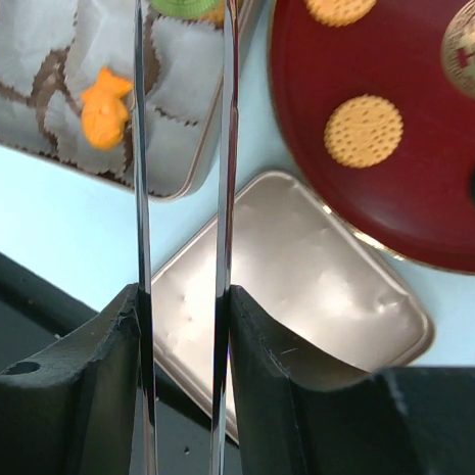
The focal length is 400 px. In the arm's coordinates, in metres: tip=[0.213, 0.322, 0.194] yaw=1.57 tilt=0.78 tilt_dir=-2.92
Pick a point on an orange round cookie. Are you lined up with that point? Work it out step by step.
Orange round cookie: pixel (364, 130)
Spot straight below the gripper: (236, 240)
Error right in the image ≈ 0.089 m
Error up in the image ≈ 0.079 m
Image right, in the arm's axes = (cos(yaw), sin(yaw)) = (cos(1.57), sin(1.57)) = (0.001, 1.000)
Image up, in the arm's axes = (-sin(yaw), cos(yaw)) = (-1.000, 0.001)
Move = error right * image right + error up * image up = 0.089 * (0.001, 1.000) + 0.079 * (-1.000, 0.001) = (-0.079, 0.089) m
New position = tip + move = (0.213, 0.322) + (-0.079, 0.089) = (0.134, 0.411) m
Length of the move = sqrt((-0.079)^2 + 0.089^2) = 0.119 m
Lined up (within 0.02 m)? 0.119 >= 0.02, so no
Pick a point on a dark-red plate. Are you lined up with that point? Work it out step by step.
Dark-red plate: pixel (410, 201)
Spot straight below the gripper: (236, 240)
Error right in the image ≈ 0.124 m
Error up in the image ≈ 0.030 m
Image right, in the arm's axes = (cos(yaw), sin(yaw)) = (cos(1.57), sin(1.57)) = (0.001, 1.000)
Image up, in the arm's axes = (-sin(yaw), cos(yaw)) = (-1.000, 0.001)
Move = error right * image right + error up * image up = 0.124 * (0.001, 1.000) + 0.030 * (-1.000, 0.001) = (-0.030, 0.124) m
New position = tip + move = (0.213, 0.322) + (-0.030, 0.124) = (0.183, 0.446) m
Length of the move = sqrt((-0.030)^2 + 0.124^2) = 0.128 m
Lined up (within 0.02 m)? 0.128 >= 0.02, so no
